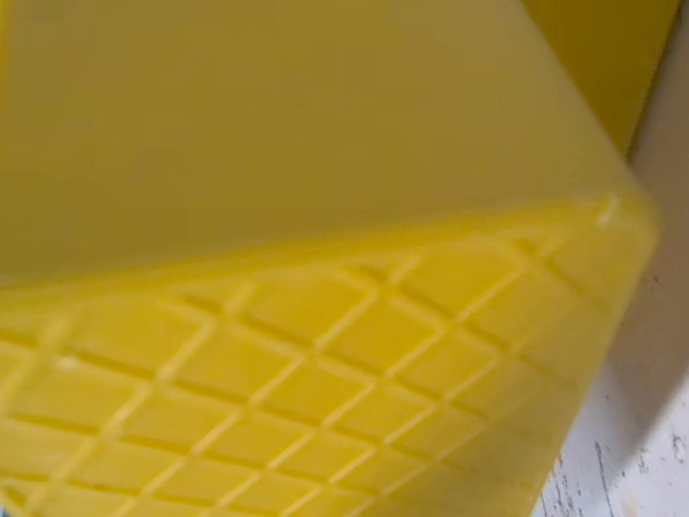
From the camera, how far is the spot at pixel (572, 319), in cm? 6.8 cm
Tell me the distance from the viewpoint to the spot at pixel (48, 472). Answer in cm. 6.7 cm
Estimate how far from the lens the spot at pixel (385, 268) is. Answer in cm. 5.8 cm
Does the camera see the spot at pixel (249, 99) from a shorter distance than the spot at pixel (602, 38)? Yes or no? yes
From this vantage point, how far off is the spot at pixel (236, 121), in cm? 6.5 cm
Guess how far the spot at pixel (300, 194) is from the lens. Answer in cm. 5.9 cm
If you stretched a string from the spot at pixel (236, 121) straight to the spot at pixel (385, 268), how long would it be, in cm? 2.0 cm
